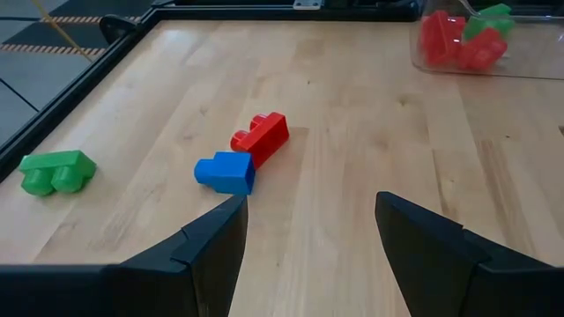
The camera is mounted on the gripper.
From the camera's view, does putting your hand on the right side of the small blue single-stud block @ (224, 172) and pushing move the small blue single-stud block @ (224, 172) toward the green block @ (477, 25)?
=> no
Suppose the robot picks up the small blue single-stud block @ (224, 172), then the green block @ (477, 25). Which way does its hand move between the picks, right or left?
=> right
